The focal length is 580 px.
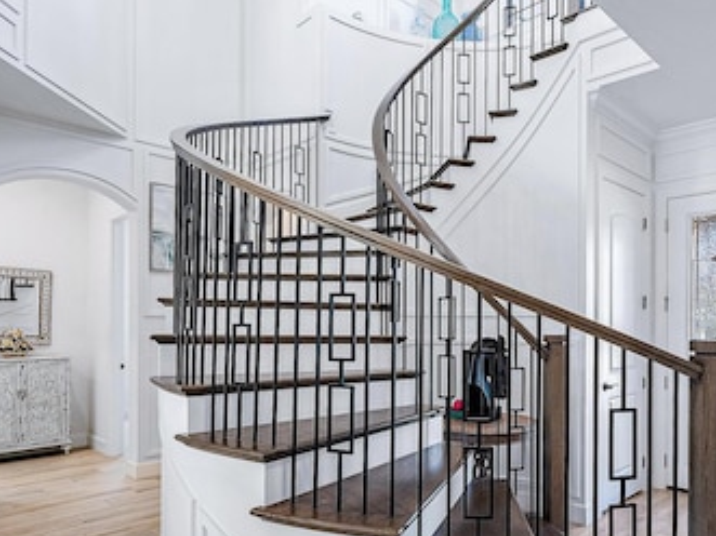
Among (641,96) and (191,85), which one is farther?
(191,85)

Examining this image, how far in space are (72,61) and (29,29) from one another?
17.2 inches

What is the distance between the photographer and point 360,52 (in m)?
5.16

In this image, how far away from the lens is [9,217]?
6142 millimetres

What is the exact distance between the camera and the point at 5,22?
3708 mm

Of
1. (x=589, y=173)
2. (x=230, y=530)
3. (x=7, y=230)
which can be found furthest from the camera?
(x=7, y=230)

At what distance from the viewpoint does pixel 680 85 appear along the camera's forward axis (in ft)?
11.1

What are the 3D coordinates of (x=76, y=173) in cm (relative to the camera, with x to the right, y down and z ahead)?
(-202, -65, 479)

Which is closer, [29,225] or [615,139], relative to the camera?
[615,139]

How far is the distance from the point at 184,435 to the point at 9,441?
4.20 m

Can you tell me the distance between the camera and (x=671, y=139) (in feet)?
13.4

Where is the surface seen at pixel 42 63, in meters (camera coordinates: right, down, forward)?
(-1.85, -1.20, 4.04)

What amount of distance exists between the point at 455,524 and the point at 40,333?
17.3 feet

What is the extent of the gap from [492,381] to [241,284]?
1.61 metres

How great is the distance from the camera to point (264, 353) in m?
2.76

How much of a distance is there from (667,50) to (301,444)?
2.77m

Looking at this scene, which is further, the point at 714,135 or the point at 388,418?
the point at 714,135

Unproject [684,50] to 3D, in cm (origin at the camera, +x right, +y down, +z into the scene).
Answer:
(176, -115, 298)

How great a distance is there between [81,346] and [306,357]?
14.2ft

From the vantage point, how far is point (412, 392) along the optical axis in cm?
267

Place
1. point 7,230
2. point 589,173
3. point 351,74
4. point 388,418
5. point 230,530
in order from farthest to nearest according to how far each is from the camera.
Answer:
1. point 7,230
2. point 351,74
3. point 589,173
4. point 388,418
5. point 230,530

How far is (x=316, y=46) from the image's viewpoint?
5049 mm

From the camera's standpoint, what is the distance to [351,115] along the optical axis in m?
5.10
